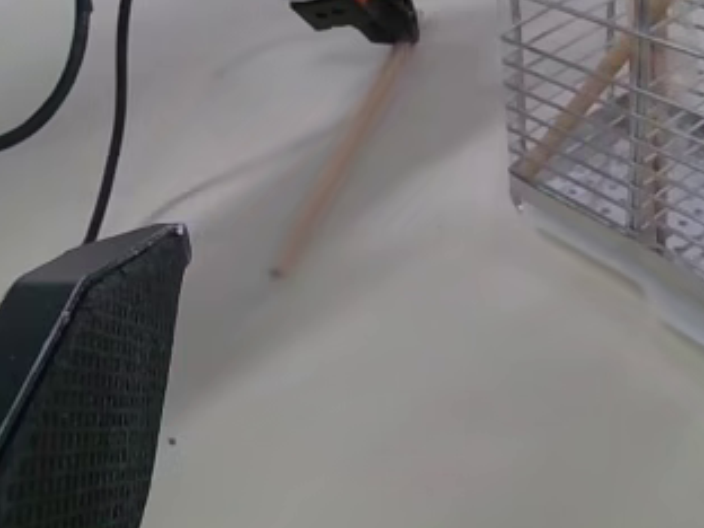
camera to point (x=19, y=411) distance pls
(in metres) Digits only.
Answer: 0.064
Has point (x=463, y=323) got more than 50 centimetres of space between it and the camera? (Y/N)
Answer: N
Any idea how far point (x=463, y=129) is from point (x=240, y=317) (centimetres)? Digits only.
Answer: 15.3
